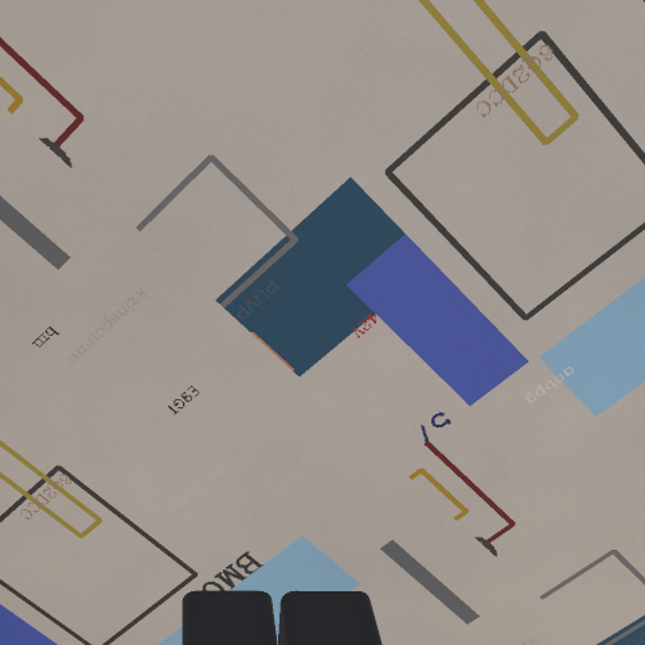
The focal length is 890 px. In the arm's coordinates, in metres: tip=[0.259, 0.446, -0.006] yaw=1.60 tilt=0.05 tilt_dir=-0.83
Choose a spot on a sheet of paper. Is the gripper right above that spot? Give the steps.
Sheet of paper: pixel (200, 317)
Where the gripper would land: (253, 334)
Gap right in the image ≈ -0.010 m
Gap up in the image ≈ 0.003 m
Image right, in the arm's axes = (cos(yaw), sin(yaw)) = (cos(1.60), sin(1.60)) = (-0.029, 1.000)
Image up, in the arm's axes = (-sin(yaw), cos(yaw)) = (-1.000, -0.029)
Move = gap right × image right + gap up × image up = -0.010 × (-0.029, 1.000) + 0.003 × (-1.000, -0.029) = (-0.003, -0.010) m
Goal = tip + move = (0.259, 0.446) + (-0.003, -0.010) = (0.256, 0.436) m
Length of the move = √((-0.003)² + (-0.010)²) = 0.010 m
Lined up (within 0.02 m)? 0.010 < 0.02, so yes
